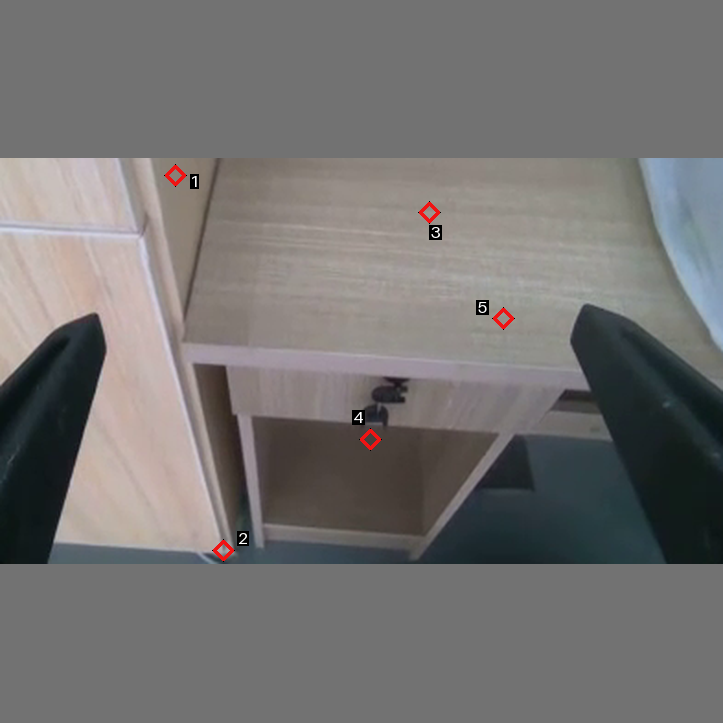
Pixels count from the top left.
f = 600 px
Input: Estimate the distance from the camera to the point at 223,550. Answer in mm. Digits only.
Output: 908
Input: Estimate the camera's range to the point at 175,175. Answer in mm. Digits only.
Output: 383
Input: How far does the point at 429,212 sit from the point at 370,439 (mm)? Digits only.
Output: 558
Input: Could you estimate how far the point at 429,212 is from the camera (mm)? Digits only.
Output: 531
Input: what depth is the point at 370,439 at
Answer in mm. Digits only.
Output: 1024
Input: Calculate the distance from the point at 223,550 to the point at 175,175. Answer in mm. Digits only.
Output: 670
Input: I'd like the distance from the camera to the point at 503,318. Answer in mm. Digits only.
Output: 478
